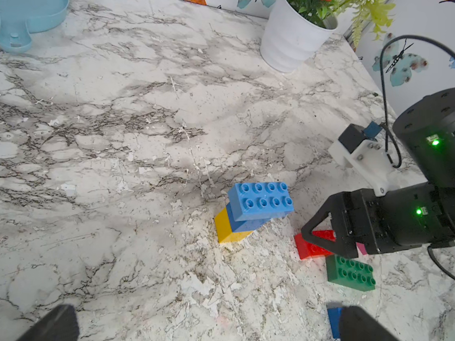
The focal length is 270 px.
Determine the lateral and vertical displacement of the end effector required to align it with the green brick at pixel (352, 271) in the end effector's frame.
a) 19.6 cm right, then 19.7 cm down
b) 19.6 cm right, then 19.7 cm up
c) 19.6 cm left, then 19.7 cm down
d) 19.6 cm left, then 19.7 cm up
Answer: a
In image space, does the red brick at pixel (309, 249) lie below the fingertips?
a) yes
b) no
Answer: b
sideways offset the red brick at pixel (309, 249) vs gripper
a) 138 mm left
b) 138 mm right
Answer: b
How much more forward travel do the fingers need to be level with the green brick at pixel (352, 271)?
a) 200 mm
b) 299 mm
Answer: a
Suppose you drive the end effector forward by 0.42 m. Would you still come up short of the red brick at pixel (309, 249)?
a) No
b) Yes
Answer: a
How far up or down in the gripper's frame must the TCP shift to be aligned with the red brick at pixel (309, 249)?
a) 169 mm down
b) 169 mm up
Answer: a
